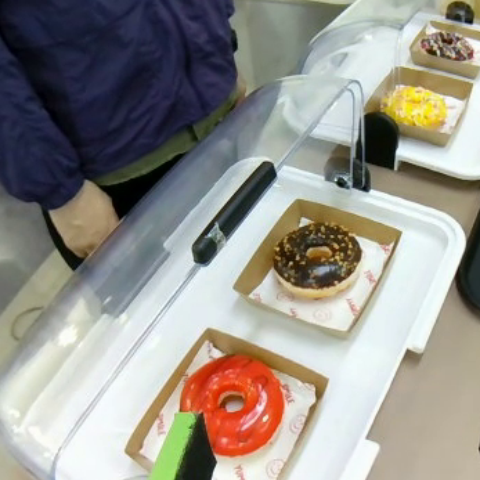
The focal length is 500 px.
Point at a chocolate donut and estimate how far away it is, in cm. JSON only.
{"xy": [317, 259], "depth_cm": 51.5}
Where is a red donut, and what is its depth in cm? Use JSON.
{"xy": [238, 432], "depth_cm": 39.4}
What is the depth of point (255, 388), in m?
0.417
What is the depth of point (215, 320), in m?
0.506
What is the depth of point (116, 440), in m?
0.429
